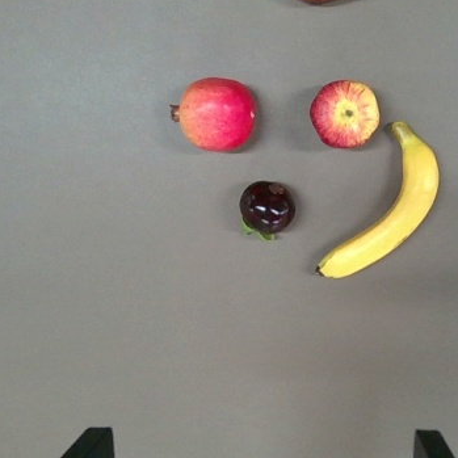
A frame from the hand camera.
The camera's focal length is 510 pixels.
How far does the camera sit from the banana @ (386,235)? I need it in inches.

22.1 in, roughly.

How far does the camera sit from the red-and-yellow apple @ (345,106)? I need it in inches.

19.9 in, roughly.

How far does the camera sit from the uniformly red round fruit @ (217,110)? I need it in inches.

19.9 in, roughly.

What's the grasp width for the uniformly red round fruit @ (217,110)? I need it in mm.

About 77 mm.

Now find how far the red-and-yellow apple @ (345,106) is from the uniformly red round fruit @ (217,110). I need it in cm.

About 12.8 cm, straight-line.

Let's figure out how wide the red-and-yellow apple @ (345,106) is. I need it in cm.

Around 6.8 cm across.

